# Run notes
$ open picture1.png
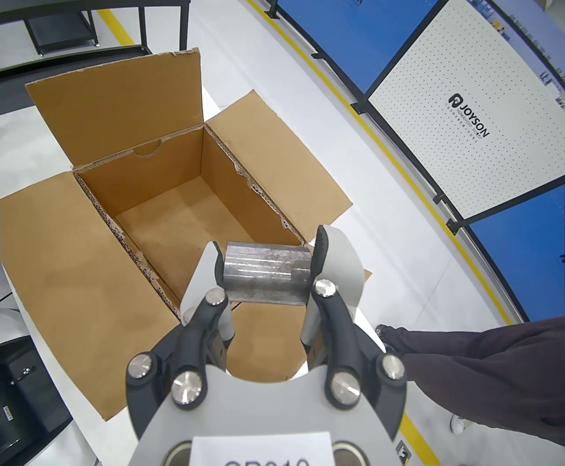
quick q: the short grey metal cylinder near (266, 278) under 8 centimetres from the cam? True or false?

False.

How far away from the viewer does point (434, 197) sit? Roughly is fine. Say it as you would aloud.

One hundred ninety-nine centimetres.

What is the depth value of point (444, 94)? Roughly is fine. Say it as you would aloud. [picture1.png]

One hundred fifty-four centimetres.

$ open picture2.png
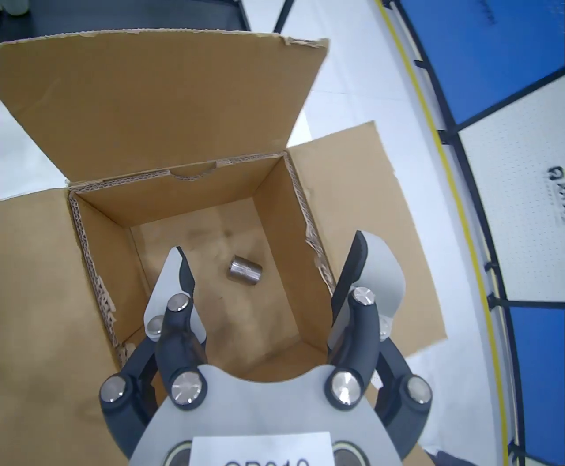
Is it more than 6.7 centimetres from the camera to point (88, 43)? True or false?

True.

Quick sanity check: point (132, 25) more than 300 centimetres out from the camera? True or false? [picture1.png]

False.

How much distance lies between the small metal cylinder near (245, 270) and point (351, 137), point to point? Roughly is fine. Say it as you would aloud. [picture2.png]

Twenty-five centimetres.

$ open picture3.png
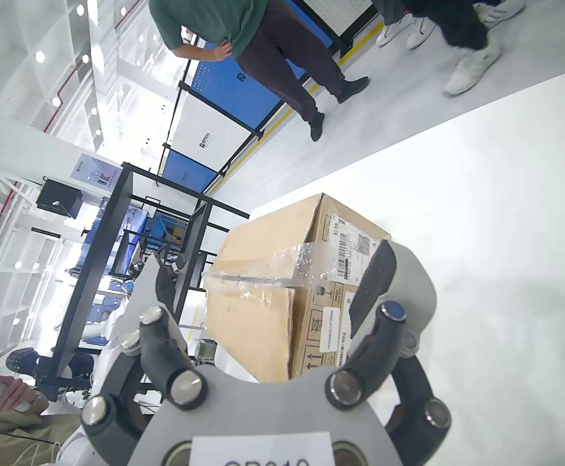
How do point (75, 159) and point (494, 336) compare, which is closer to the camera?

Point (494, 336).

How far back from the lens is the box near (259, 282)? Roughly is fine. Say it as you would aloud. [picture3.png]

Thirty centimetres.

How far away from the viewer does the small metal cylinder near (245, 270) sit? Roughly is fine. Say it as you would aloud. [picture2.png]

Thirty-six centimetres.

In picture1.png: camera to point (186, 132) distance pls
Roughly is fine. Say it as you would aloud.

Thirty-nine centimetres.

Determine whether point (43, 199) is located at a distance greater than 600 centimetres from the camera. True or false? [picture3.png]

False.

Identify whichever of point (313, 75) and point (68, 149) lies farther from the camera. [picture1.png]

Point (313, 75).

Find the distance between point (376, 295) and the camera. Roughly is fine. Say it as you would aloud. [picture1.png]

One hundred thirty-six centimetres.

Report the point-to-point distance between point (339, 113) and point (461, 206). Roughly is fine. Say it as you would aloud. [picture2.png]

One hundred twenty-eight centimetres.

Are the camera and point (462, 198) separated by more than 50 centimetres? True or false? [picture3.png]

False.

